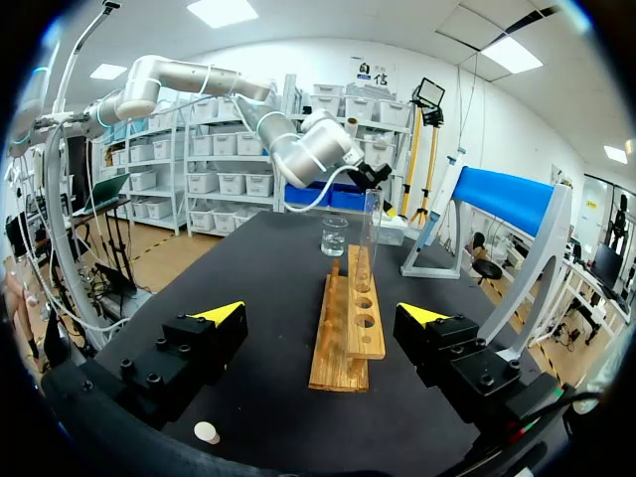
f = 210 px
Operator: Estimate how far from the lens the tube located at (371, 224) is.
Robot: 0.7 feet or so.
Operator: Estimate how far from the lens the rack located at (349, 323) is.
Robot: 0.6 feet or so.
Operator: Estimate how far from the lens the surface at (491, 167) is.
Robot: 6.9 feet or so.
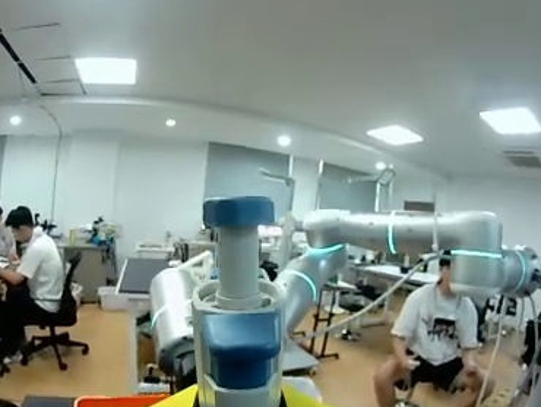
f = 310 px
Operator: Estimate how far from the lens the surface at (342, 400) is.
Robot: 6.2 feet or so.
Operator: Estimate how far from the lens the surface at (203, 85) is.
Robot: 10.7 feet or so.
Operator: Estimate how far from the lens the surface at (320, 261) is.
Robot: 2.5 feet or so.
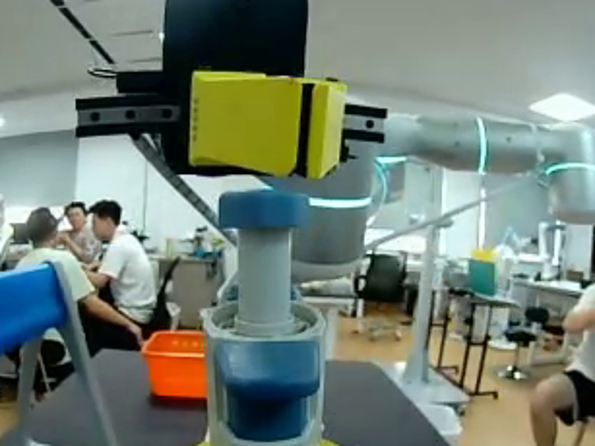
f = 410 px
Operator: Estimate how far from the lens the surface at (361, 88) is.
Robot: 14.0 feet or so.
Operator: Estimate how far from the lens the surface at (144, 53) is.
Robot: 10.9 feet or so.
Operator: Estimate how far from the lens the surface at (31, 94) is.
Robot: 12.0 feet or so.
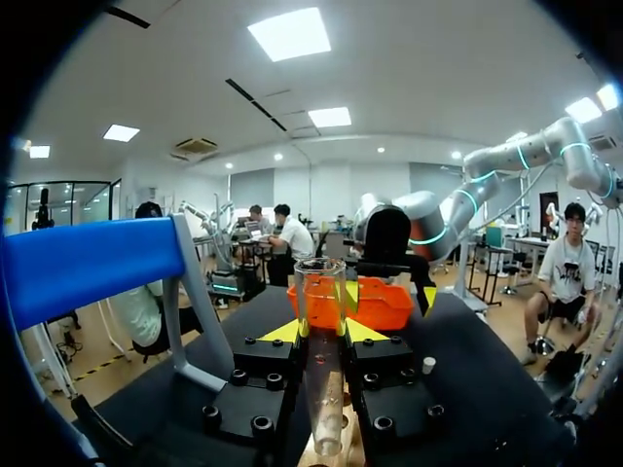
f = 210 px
Operator: Estimate how far from the lens the surface at (298, 228) is.
Robot: 8.0 feet or so.
Operator: Estimate how far from the lens the test tube located at (322, 360) is.
Robot: 0.3 feet or so.
Operator: Estimate how far from the lens the surface at (441, 329) is.
Robot: 1.3 feet or so.
